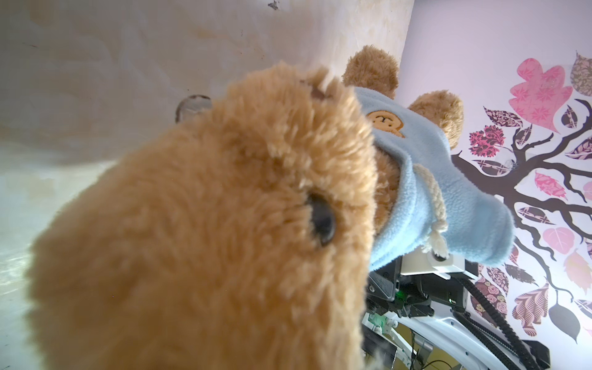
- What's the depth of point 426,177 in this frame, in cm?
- 10.5 centimeters, roughly.
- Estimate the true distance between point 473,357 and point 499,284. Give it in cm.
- Looks like 36.5 centimeters.
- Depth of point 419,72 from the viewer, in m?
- It's 0.667 meters away.
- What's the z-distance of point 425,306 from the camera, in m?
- Roughly 0.362 meters.
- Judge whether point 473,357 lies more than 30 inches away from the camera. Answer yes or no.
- No
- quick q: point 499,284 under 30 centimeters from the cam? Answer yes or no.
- No
